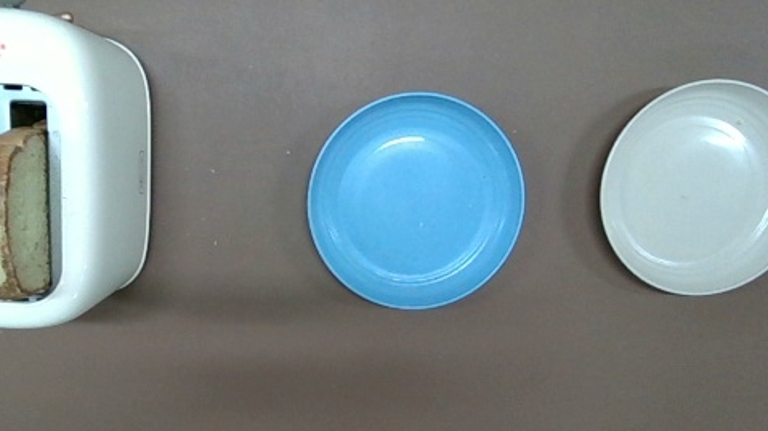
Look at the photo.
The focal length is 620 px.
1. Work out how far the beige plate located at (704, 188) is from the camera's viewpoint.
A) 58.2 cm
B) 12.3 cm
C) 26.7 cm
A) 58.2 cm
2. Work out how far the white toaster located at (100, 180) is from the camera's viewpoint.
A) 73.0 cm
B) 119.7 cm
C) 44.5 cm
C) 44.5 cm
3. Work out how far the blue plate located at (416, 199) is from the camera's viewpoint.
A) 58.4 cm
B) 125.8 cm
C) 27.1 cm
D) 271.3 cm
A) 58.4 cm
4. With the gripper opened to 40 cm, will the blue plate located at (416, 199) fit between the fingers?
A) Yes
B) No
A) Yes
